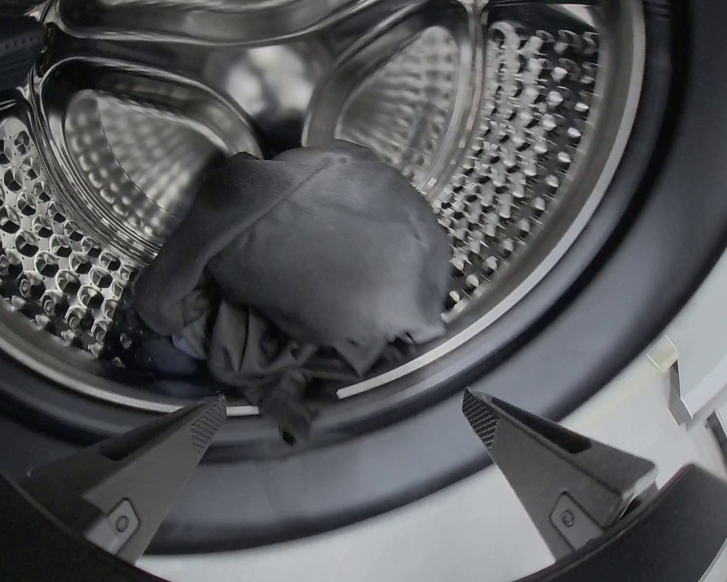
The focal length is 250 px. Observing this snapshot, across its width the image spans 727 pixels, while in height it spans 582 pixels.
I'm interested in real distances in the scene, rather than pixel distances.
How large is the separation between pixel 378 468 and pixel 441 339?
8.4 centimetres

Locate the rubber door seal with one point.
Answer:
(573, 356)

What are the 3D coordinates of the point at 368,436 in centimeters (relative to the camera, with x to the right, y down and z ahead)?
(0.4, 8.2, 13.2)

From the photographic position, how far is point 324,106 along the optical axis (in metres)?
0.20

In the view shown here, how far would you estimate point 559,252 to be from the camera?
12.7 cm

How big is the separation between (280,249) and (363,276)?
1.70 inches

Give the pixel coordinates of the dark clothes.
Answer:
(330,258)

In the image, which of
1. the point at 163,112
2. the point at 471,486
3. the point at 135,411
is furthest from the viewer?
the point at 163,112

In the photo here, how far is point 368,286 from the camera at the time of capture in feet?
0.41

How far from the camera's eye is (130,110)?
14.0 cm

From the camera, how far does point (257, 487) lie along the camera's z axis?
3.90 inches

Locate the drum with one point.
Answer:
(506, 93)

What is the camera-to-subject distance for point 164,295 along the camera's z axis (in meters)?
0.12

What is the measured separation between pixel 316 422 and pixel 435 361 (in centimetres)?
7.9

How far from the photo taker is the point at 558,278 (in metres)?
0.13

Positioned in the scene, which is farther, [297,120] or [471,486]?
[297,120]

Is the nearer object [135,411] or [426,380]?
[135,411]

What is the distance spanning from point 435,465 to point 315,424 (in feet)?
0.23

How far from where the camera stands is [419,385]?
14.8 cm

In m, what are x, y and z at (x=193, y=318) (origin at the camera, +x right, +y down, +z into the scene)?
(-0.100, 0.018, 0.130)
